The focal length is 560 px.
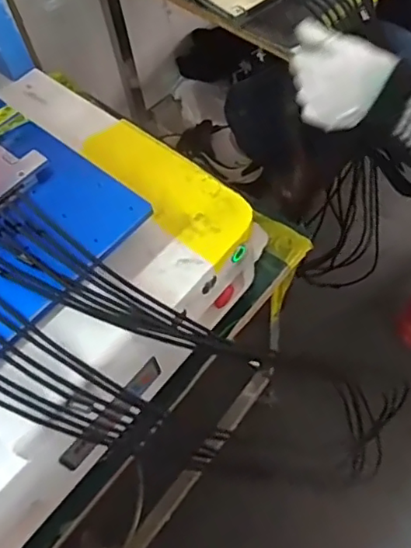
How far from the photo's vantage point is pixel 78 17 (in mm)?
894

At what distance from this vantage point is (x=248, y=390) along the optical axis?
3.517ft

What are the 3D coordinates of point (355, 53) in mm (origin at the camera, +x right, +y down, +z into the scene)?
(149, -221, 530)

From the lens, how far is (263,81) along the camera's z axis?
0.933 meters

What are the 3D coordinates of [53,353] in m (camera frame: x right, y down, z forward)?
(-0.121, 0.061, 0.470)

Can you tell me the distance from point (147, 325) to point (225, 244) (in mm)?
116

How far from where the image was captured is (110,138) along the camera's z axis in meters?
0.625

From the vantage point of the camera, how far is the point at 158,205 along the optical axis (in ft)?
1.907

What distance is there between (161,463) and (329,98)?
2.289 ft

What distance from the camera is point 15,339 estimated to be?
470 mm

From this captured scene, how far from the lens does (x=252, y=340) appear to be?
1094 mm

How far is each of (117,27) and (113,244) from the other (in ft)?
1.931

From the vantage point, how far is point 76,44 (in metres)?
0.942

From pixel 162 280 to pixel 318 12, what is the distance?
357 millimetres

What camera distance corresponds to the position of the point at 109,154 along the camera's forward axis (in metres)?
0.615

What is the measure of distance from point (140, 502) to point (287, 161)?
631 millimetres

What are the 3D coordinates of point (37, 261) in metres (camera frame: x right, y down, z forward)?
(-0.144, -0.013, 0.497)

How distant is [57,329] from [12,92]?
0.341 m
